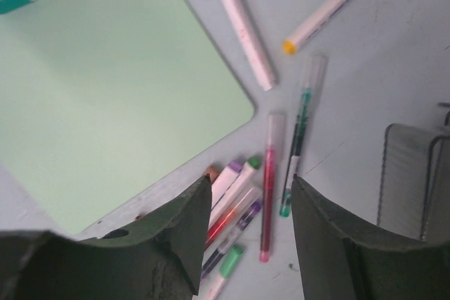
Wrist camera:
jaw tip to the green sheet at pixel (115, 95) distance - 15.2 cm
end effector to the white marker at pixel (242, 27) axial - 12.0 cm
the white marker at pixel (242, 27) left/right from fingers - left 0.6 cm
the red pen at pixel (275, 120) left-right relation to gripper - right
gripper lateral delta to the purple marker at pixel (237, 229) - left 1.4 cm
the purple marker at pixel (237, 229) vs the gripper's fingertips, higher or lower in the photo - lower
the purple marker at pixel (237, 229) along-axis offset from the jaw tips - 1.9 cm
